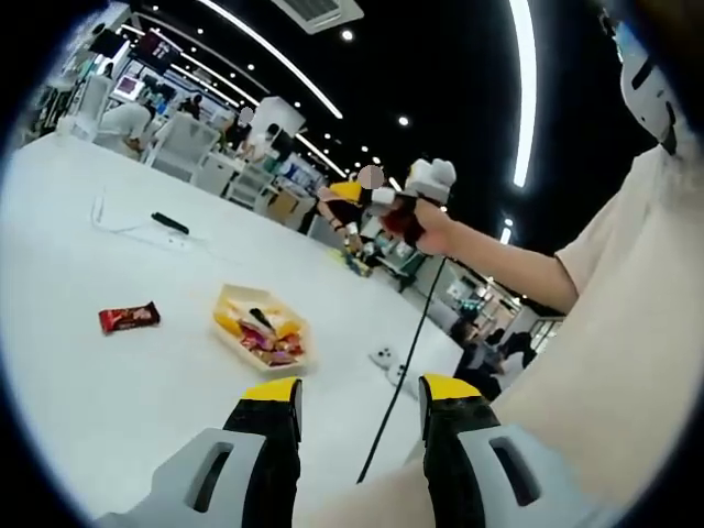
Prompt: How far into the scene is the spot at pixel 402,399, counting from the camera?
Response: 48.8 cm

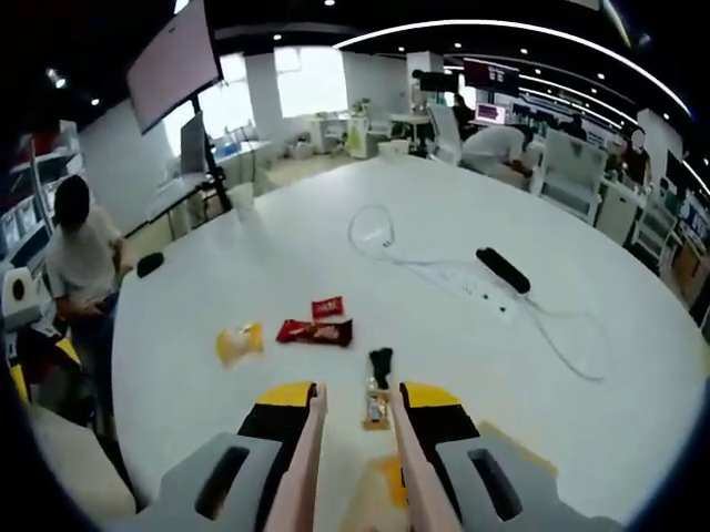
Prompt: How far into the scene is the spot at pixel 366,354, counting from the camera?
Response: 26.6 cm

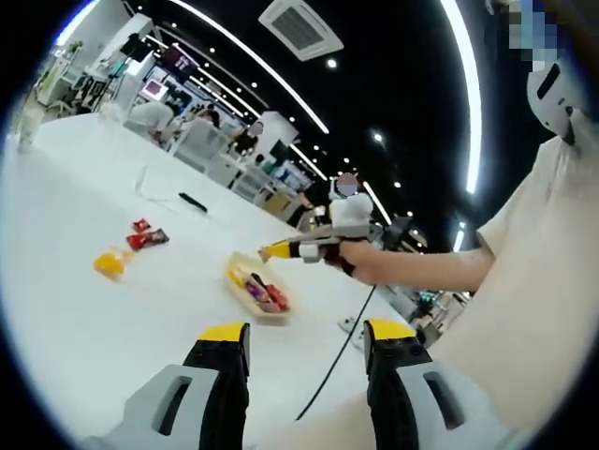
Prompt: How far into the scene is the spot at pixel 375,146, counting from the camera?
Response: 378.6 cm

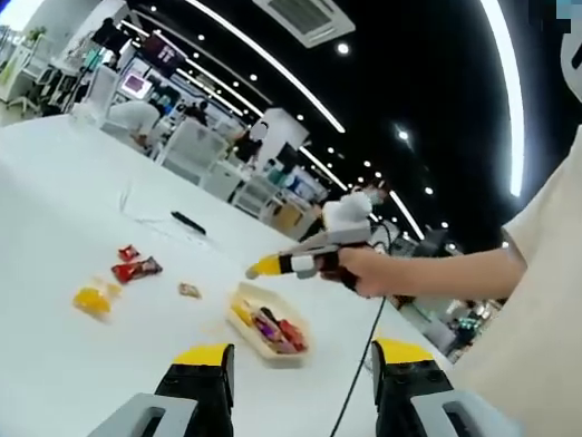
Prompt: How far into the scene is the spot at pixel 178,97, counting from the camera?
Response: 496.1 cm

